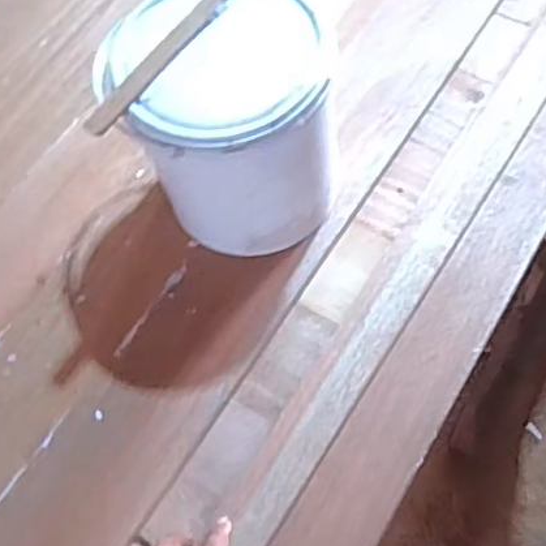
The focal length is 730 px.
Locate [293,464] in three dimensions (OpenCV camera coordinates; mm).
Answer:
(19, 162, 627)

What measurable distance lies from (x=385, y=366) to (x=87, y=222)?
0.34 metres

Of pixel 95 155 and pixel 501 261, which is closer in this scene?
pixel 501 261

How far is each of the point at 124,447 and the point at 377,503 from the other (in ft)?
0.74

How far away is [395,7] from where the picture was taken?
32.66 inches

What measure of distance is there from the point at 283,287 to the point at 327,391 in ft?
0.38

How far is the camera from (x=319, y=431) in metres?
0.63

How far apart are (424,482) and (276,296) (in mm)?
799

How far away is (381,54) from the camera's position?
0.80 meters

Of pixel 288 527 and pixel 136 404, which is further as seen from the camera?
pixel 136 404

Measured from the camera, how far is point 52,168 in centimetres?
77.6

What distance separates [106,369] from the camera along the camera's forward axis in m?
0.69

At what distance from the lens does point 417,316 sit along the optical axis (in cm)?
67.1

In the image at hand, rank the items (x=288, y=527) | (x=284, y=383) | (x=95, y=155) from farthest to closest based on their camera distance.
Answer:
(x=95, y=155) > (x=284, y=383) > (x=288, y=527)

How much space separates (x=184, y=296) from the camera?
0.71 metres

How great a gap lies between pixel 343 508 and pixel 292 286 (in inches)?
8.29

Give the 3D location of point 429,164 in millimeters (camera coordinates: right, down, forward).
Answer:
(167, -115, 758)

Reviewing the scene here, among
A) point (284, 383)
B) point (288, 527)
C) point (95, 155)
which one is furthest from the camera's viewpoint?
point (95, 155)

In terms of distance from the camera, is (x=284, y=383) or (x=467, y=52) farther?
(x=467, y=52)

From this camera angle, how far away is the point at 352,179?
738mm

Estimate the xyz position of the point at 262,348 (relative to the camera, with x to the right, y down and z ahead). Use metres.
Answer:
(-0.008, 0.070, 0.688)

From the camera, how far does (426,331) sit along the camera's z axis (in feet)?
2.18

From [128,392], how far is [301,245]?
21.2 cm
